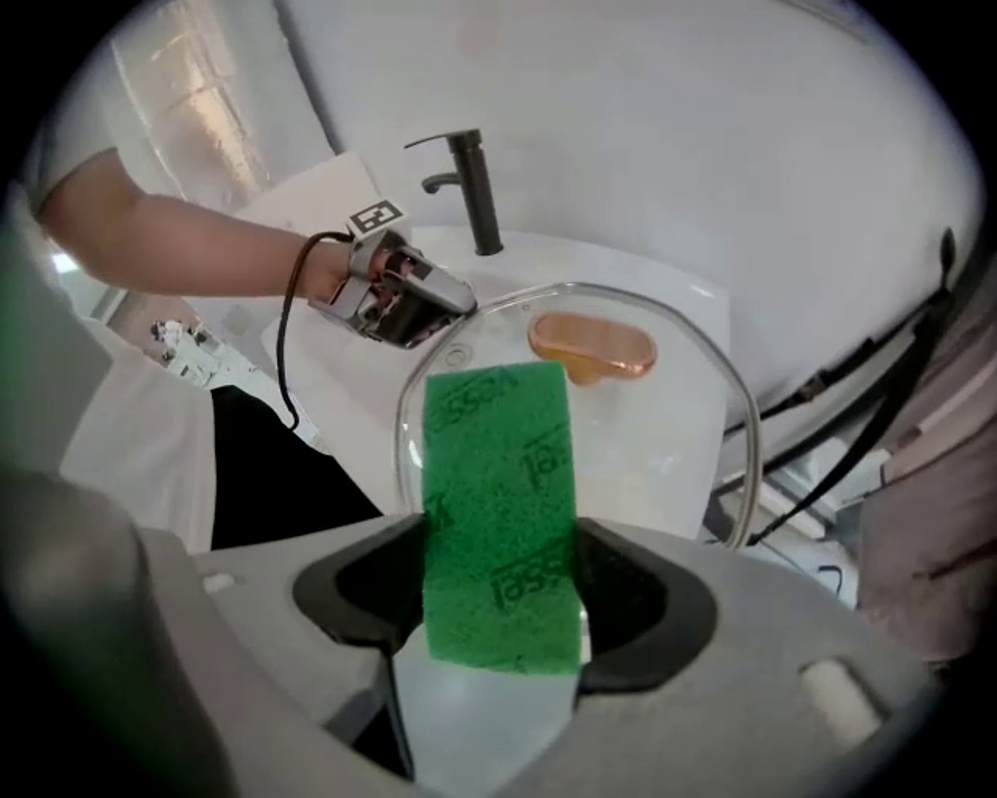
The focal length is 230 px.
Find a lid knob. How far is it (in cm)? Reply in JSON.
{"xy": [592, 343], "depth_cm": 12.3}
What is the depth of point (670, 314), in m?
0.207
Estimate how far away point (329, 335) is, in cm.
31.5
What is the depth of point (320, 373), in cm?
27.8
